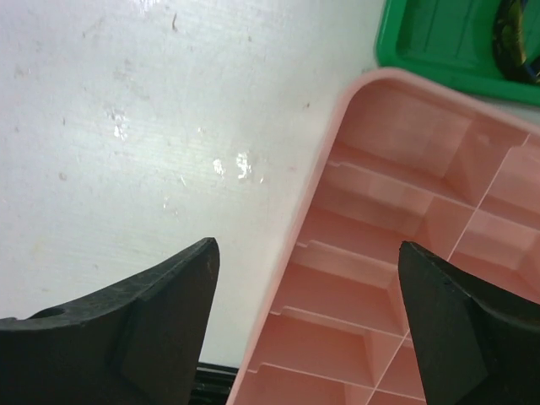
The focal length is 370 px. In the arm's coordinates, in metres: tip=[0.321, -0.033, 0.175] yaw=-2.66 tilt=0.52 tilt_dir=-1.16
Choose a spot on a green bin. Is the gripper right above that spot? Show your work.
Green bin: pixel (433, 52)
Spot straight below the gripper: (304, 184)
Gap right in the picture ≈ 0.100 m
Gap up in the picture ≈ 0.080 m
Picture right, in the arm's axes = (cos(yaw), sin(yaw)) = (cos(-2.66), sin(-2.66)) = (-0.886, -0.463)
Picture up, in the arm's axes = (-sin(yaw), cos(yaw)) = (0.463, -0.886)
Move = gap right · picture right + gap up · picture up = 0.100 · (-0.886, -0.463) + 0.080 · (0.463, -0.886) = (-0.052, -0.117) m
Goal = tip + move = (0.321, -0.033) + (-0.052, -0.117) = (0.269, -0.150) m
Distance to move = √((-0.052)² + (-0.117)²) = 0.128 m
Lined up (within 0.02 m)? 0.128 ≥ 0.02, so no
